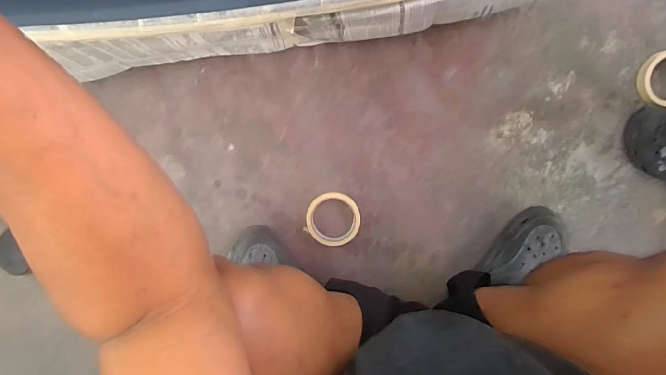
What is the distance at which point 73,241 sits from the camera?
200 millimetres

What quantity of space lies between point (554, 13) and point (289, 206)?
1.842 ft

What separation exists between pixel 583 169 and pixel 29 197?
78.4 cm

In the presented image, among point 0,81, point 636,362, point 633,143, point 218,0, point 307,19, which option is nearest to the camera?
point 0,81

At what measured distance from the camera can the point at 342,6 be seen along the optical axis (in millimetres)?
472

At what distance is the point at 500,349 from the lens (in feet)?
1.091

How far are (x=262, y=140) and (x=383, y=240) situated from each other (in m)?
0.288

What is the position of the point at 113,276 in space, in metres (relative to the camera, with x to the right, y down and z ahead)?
(-0.126, 0.051, 0.219)

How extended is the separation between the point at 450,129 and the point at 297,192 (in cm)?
29.8

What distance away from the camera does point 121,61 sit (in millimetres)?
591

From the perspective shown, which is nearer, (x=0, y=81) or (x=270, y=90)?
(x=0, y=81)

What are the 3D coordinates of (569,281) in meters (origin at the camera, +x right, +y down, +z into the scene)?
(0.245, 0.098, 0.396)

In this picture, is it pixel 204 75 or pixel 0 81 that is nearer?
pixel 0 81

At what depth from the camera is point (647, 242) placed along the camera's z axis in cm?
70.4

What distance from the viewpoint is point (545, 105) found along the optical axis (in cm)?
67.1

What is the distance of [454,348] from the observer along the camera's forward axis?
35.3cm

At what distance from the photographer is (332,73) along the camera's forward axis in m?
0.663

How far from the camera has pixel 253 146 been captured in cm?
68.2

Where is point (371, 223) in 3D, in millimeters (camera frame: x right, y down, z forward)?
(70, 67, 705)

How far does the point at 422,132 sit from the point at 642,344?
43.9cm

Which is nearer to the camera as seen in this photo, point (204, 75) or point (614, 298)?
point (614, 298)

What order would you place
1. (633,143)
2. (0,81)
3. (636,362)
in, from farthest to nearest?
1. (633,143)
2. (636,362)
3. (0,81)

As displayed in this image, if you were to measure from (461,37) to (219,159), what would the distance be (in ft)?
1.553
